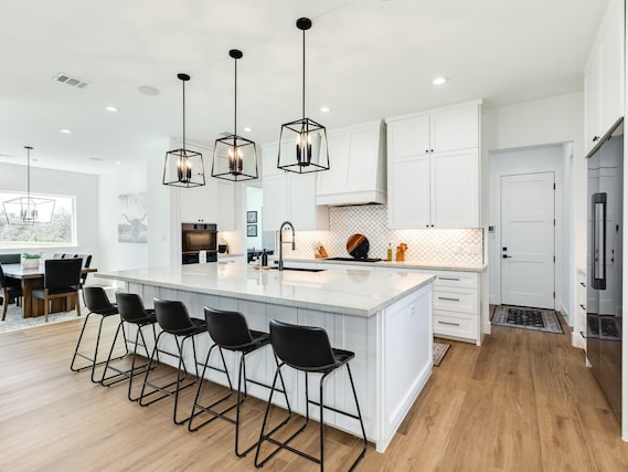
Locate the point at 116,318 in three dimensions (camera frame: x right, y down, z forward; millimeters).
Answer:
(-2957, 1241, 5158)

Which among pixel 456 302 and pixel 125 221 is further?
pixel 125 221

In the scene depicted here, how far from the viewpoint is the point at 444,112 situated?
4193mm

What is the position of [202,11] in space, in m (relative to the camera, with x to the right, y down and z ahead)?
(-0.78, -1.56, 2.40)

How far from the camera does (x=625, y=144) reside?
206 centimetres

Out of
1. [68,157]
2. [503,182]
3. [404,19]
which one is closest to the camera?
[404,19]

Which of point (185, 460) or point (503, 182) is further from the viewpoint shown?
point (503, 182)

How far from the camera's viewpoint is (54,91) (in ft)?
12.2

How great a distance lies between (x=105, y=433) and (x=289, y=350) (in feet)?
4.73

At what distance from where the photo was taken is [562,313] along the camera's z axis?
5.18 meters

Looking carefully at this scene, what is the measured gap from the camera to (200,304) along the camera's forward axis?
3.00 metres

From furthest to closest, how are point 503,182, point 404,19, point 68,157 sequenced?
point 68,157 → point 503,182 → point 404,19

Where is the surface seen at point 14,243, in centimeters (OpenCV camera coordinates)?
(-647, 17, 746)

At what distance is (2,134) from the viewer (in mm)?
5264

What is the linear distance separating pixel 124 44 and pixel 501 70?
3.39 meters

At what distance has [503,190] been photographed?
5.76m

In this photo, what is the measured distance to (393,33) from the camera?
106 inches

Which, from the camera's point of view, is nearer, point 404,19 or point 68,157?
point 404,19

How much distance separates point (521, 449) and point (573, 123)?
360 centimetres

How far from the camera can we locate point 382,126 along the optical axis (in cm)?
474

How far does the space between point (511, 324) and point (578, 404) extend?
2.30 metres

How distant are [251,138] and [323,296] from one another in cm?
424

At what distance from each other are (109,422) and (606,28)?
4.47 meters
